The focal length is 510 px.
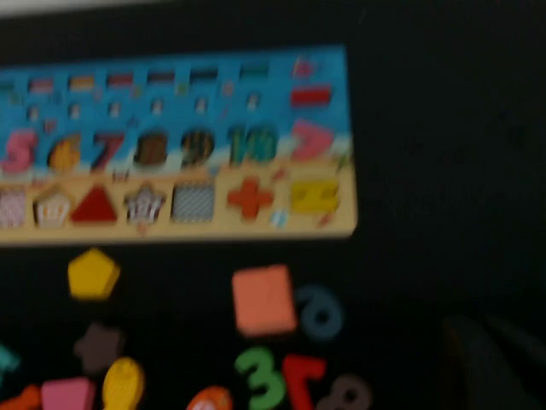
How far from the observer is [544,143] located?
1.148ft

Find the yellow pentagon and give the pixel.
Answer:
[93, 273]

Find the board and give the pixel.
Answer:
[179, 145]

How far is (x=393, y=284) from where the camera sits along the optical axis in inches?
12.82

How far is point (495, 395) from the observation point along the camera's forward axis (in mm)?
79

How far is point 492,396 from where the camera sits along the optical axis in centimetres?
7.9

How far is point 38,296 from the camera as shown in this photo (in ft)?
1.175

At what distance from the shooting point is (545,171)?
34.2 cm

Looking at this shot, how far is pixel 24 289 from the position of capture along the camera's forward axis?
1.187 ft

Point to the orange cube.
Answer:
(264, 298)

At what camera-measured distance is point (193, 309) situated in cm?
33.8
